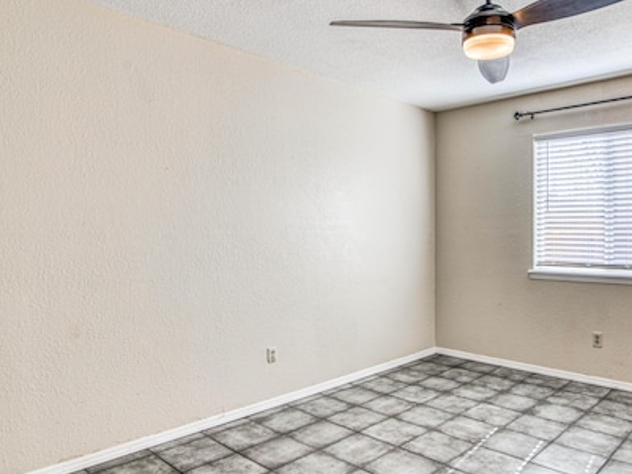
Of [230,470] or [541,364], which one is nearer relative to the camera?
[230,470]

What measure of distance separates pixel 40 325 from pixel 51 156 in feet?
2.83

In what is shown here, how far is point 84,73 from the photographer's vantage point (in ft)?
9.23

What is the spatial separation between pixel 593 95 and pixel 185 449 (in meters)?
3.91

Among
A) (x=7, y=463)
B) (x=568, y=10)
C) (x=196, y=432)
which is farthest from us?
(x=196, y=432)

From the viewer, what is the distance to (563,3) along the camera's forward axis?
6.08 ft

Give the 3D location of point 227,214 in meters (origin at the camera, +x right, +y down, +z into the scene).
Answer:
(-0.57, -0.15, 3.38)

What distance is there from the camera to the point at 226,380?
3384 mm

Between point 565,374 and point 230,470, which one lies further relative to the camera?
point 565,374

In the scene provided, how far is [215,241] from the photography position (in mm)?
3327

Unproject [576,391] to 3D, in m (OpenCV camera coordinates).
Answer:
(2.03, 1.21, 3.56)

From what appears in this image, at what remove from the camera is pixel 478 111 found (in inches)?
177

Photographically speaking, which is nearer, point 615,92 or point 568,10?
point 568,10

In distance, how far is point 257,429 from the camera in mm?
3226

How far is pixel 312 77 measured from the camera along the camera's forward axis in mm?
3804

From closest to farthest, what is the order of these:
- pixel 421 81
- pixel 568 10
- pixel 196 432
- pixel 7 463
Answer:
pixel 568 10 → pixel 7 463 → pixel 196 432 → pixel 421 81

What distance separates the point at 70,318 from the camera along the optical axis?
2790mm

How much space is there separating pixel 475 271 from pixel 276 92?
2487 millimetres

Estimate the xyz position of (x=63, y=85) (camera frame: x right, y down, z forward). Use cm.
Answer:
(-130, -80, 276)

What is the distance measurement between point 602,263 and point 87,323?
3687mm

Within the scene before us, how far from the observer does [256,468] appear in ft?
8.79

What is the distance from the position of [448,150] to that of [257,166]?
2.17 metres

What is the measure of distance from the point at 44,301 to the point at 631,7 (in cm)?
348
